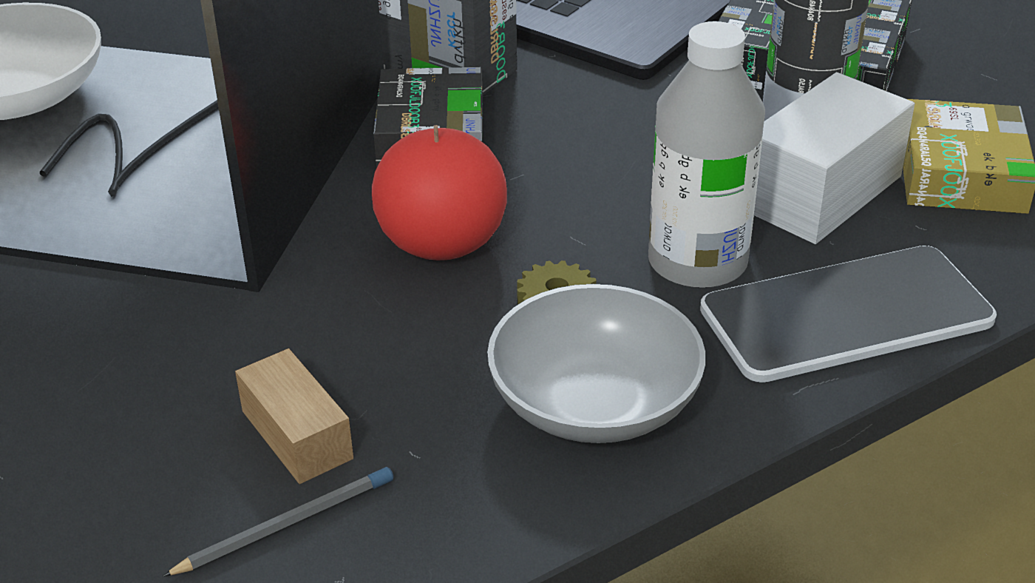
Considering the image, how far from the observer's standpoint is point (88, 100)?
39.13 inches

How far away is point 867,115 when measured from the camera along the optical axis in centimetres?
87.0

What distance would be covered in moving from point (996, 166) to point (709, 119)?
0.22 metres

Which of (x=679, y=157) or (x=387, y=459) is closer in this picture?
(x=387, y=459)

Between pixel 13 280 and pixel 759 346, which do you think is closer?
pixel 759 346

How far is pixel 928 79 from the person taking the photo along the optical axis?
101.5 cm

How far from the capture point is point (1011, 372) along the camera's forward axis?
5.455ft

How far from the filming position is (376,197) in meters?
0.83

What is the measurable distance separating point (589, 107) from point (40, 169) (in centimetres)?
37.3

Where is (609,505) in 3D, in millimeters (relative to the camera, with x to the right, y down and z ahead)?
(45, 106, 696)

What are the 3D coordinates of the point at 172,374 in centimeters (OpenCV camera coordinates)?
(-19.0, 4.6, 77.6)

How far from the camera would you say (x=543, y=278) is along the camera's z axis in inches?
32.34

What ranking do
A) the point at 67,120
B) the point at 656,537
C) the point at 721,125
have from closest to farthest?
the point at 656,537
the point at 721,125
the point at 67,120

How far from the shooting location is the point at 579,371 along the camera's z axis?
767 millimetres

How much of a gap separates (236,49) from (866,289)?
0.38 meters

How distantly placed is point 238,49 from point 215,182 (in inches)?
6.84

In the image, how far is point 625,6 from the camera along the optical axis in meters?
1.08
